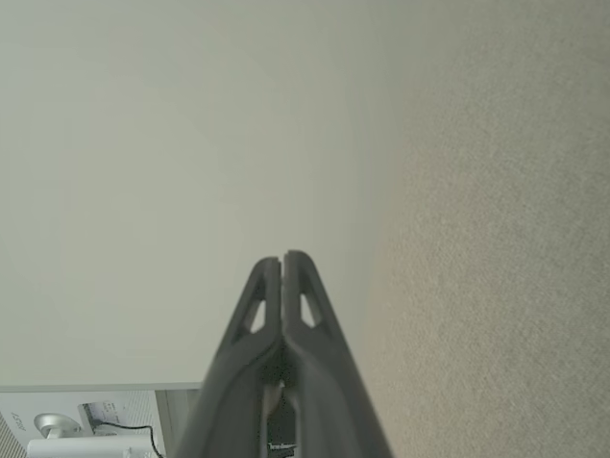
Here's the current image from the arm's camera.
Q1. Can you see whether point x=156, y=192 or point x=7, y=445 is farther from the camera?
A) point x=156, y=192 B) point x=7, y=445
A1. B)

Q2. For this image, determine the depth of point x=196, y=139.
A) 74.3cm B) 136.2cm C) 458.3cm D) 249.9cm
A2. A)

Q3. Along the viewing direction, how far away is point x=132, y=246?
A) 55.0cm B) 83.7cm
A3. B)

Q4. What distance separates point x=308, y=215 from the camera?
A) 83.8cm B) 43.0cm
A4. A)

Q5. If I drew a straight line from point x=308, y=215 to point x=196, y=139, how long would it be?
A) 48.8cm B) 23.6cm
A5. B)

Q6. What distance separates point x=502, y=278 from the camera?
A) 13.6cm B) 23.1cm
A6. B)

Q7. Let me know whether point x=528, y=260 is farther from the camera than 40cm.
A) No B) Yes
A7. A)

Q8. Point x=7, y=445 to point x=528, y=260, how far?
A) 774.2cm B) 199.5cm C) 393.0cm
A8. B)

